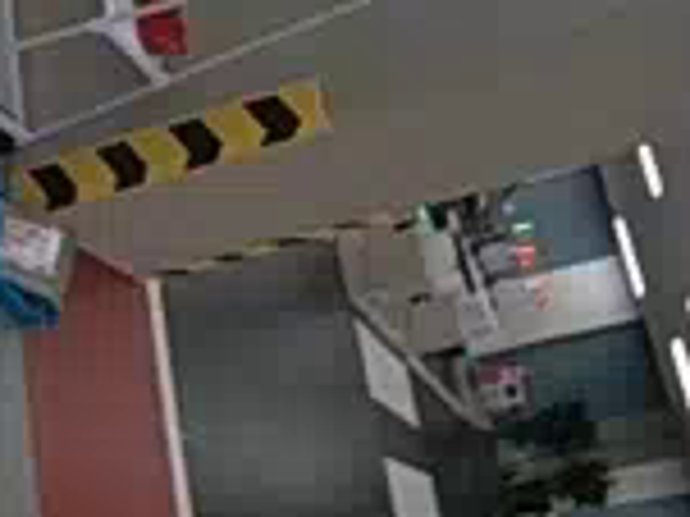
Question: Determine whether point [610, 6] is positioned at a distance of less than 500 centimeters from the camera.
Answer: yes

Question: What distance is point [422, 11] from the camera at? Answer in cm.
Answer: about 221 centimeters

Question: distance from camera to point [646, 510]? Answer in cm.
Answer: about 1502 centimeters

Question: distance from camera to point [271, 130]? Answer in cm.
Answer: about 227 centimeters

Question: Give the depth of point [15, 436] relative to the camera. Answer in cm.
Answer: about 214 centimeters

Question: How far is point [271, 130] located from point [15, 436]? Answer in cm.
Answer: about 90 centimeters

